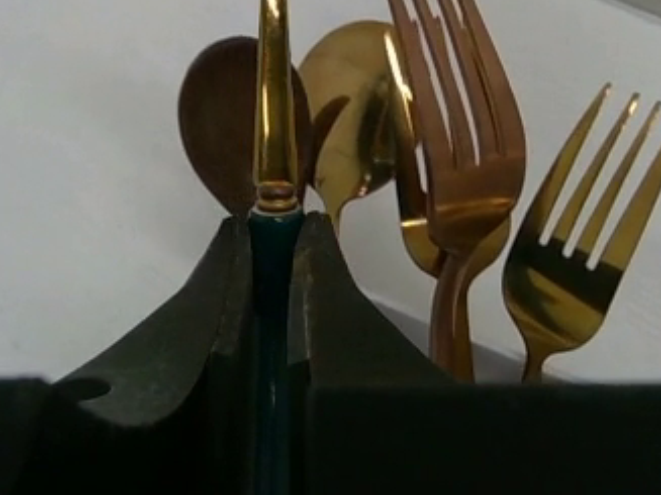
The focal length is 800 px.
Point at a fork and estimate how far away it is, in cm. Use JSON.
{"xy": [560, 287], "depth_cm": 16.6}
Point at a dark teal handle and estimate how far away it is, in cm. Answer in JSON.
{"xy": [273, 231], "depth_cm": 13.1}
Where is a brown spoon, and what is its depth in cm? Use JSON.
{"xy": [219, 85], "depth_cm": 18.7}
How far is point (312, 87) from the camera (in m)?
0.212
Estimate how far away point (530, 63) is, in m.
0.324
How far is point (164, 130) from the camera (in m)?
0.324
